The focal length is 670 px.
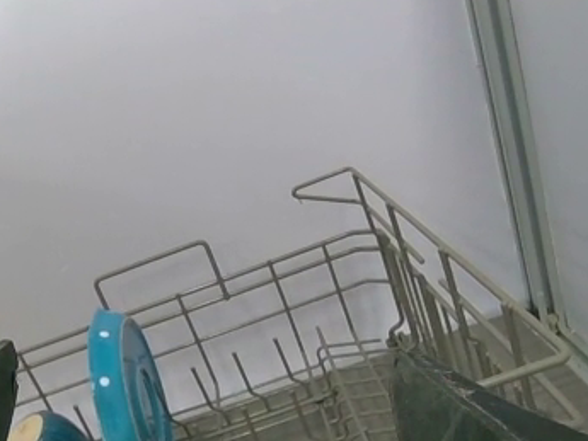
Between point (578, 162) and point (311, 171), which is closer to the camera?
point (578, 162)

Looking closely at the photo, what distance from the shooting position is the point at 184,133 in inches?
28.06

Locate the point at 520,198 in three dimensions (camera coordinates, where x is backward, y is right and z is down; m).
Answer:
(-0.767, 0.244, -0.022)

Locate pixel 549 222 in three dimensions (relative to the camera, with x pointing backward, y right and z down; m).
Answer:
(-0.763, 0.274, 0.004)

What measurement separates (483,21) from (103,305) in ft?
1.66

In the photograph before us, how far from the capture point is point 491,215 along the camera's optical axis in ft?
2.58

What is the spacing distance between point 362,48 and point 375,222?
182mm

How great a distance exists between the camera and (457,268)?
0.79 meters

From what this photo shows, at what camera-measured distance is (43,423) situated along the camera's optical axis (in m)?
0.61

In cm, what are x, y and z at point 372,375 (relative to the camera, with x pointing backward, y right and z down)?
(-73.2, 8.4, 17.0)

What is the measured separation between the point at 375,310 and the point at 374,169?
162 millimetres

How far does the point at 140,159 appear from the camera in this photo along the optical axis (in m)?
0.71

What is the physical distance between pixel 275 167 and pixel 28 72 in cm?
27.6

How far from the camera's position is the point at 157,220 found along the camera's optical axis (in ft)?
2.42

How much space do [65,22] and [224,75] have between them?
0.17 meters

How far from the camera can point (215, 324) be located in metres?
0.77

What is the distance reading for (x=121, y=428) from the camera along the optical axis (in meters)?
0.49

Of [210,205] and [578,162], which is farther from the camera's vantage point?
[210,205]

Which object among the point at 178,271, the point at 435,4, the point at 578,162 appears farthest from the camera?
the point at 178,271

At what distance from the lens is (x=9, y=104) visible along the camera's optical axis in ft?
2.23

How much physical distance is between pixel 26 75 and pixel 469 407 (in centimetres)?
66.8

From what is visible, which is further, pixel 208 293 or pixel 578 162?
pixel 208 293

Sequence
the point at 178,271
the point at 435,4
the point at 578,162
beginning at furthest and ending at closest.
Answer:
the point at 178,271 > the point at 435,4 > the point at 578,162
